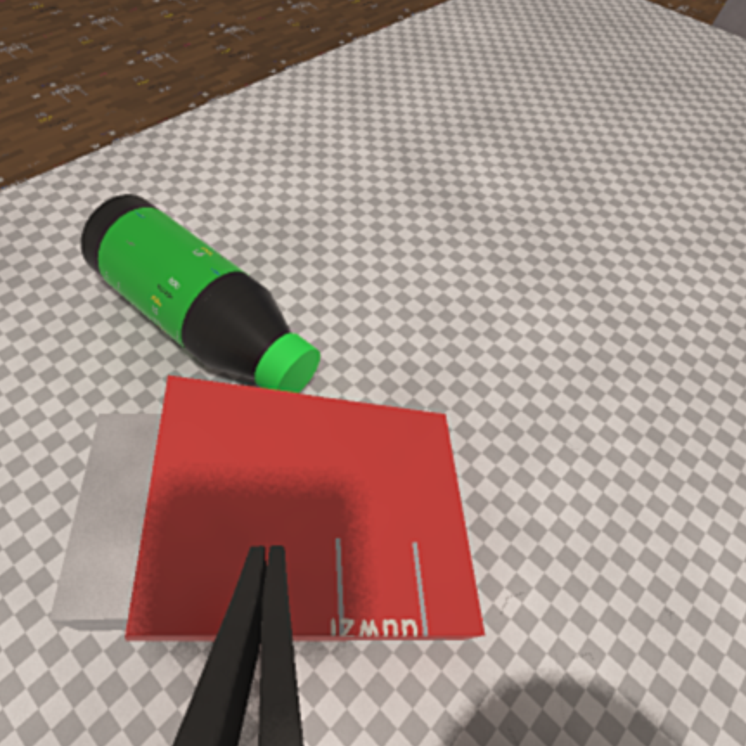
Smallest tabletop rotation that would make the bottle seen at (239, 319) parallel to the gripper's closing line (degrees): 42 deg
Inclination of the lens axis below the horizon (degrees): 55 deg
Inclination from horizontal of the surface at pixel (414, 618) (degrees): 15 deg
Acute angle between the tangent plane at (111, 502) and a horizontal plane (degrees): 0 deg
